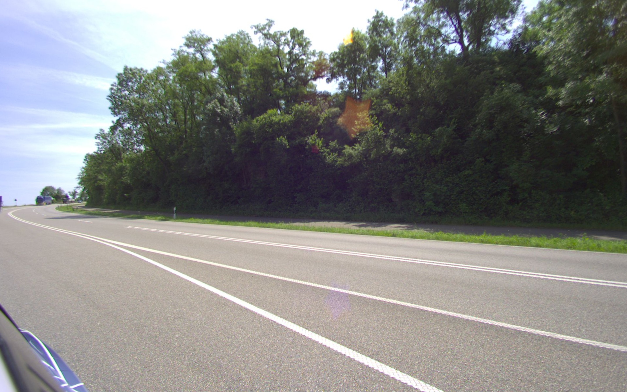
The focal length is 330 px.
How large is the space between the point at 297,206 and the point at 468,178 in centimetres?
1284

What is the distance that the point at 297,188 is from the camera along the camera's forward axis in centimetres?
2760

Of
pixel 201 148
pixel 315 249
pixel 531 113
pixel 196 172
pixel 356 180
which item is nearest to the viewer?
pixel 315 249

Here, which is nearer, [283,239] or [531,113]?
[283,239]

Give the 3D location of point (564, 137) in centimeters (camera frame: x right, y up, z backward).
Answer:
(1273, 279, -1623)

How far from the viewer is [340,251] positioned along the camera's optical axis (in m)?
9.91

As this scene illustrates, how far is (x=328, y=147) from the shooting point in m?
28.2

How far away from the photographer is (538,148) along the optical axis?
634 inches

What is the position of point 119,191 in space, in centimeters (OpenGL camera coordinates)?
(-3394, 64, -5845)

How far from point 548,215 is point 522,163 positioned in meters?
3.28

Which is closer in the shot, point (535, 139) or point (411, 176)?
point (535, 139)

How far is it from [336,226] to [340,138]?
871 cm

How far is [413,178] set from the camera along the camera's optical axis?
2080 centimetres

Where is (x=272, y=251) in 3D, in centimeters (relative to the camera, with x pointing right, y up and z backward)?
(-114, -173, -1022)

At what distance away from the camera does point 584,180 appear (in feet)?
49.7

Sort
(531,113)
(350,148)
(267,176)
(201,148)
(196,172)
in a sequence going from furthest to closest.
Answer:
(201,148) → (196,172) → (267,176) → (350,148) → (531,113)

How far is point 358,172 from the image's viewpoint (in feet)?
84.0

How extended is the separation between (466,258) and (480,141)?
11899mm

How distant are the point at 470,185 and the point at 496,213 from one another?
6.49 ft

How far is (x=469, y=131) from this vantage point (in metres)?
19.7

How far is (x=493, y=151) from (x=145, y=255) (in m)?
17.4

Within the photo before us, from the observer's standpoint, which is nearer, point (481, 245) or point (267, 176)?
point (481, 245)

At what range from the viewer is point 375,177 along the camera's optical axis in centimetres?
2217
